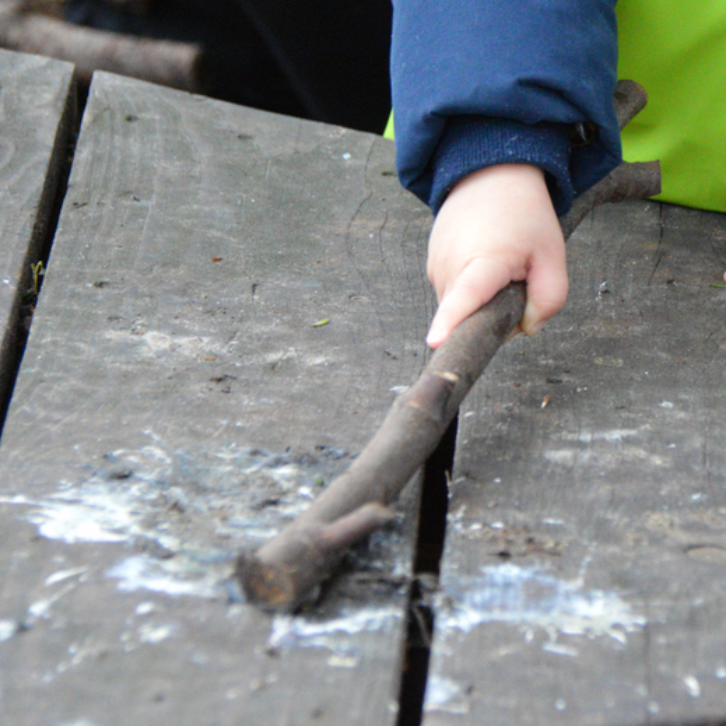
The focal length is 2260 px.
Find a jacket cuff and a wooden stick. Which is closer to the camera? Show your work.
Jacket cuff: at (501, 151), depth ≈ 98.2 cm
Wooden stick: at (416, 421), depth ≈ 87.7 cm
Depths: 87.7 < 98.2
Answer: wooden stick
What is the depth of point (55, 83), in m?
1.133
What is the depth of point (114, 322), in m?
0.961
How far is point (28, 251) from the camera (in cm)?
100.5
